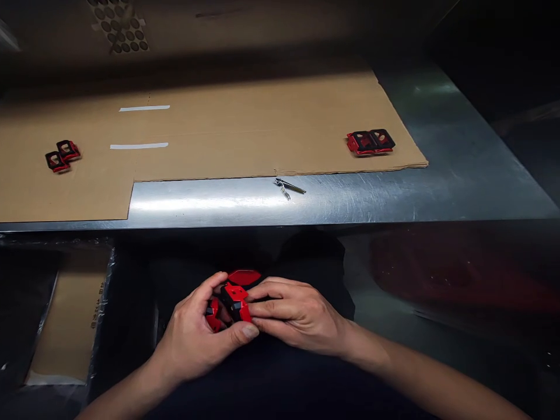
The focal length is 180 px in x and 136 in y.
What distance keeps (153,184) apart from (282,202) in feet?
0.816

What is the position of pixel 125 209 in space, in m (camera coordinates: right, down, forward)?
(-0.276, 0.000, 0.271)

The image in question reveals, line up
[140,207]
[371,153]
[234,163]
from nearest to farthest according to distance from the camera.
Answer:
1. [140,207]
2. [234,163]
3. [371,153]

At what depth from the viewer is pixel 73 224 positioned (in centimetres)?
23.8

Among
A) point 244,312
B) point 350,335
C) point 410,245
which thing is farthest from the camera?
point 410,245

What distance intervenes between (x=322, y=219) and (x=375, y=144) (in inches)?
8.31

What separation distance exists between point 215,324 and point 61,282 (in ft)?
2.330

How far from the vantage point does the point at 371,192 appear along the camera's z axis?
15.73 inches

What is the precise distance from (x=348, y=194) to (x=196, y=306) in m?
0.334

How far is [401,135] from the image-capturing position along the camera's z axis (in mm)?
457

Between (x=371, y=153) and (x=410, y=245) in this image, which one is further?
(x=410, y=245)

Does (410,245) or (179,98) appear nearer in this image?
(179,98)

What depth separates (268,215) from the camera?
0.337 m

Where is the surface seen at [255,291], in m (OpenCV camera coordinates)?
(-0.029, 0.133, 0.233)

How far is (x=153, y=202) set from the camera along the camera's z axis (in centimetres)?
29.1

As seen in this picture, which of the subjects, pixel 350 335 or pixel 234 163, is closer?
pixel 350 335

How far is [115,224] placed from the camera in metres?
0.262

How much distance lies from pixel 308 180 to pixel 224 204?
0.166 m

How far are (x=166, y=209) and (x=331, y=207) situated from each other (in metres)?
0.291

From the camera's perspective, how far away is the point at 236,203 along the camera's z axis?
1.077 ft

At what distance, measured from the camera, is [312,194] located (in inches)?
14.52

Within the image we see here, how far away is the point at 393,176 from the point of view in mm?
425

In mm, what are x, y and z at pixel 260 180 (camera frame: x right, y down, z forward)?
(-36, -74, 357)
